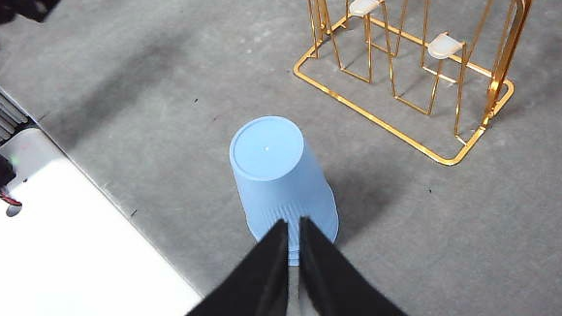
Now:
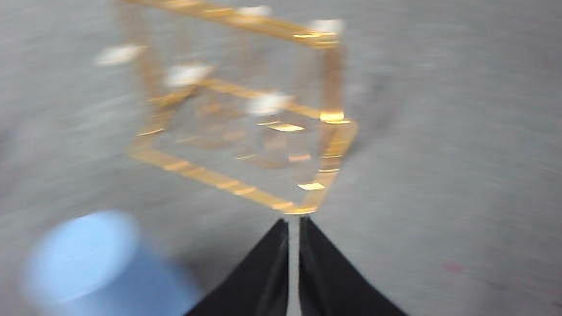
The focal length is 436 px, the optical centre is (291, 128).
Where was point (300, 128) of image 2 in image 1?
[458, 79]
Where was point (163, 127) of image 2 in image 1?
[324, 53]
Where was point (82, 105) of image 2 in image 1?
[253, 19]
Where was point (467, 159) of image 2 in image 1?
out of view
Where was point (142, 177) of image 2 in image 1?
[299, 96]
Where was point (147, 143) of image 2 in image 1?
[307, 66]
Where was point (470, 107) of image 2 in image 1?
out of view
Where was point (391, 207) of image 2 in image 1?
[542, 177]
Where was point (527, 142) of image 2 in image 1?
out of view
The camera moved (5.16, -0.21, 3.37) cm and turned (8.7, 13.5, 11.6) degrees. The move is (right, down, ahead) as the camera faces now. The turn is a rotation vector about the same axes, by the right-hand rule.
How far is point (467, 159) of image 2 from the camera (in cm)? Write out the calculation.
Same point in image 1: out of view, so can't triangulate
Depth by eye: about 46.2 cm
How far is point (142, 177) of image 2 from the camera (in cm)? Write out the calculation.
Same point in image 1: (299, 96)
Lens distortion: small
Corrected for the turn = (299, 96) rotated by (-8.7, -13.5, -11.6) degrees = (195, 172)
Parallax in x = 195 - 142 = 53 px
Pixels from centre = 195 - 291 = -96 px
Depth = (focal length * move right - pixels from centre * move ahead) / parallax = (436 * 5.16 - (-96) * 3.37) / 53 = (2249.76 - (-323.52)) / 53 = 2573.28 / 53 = 48.6 cm
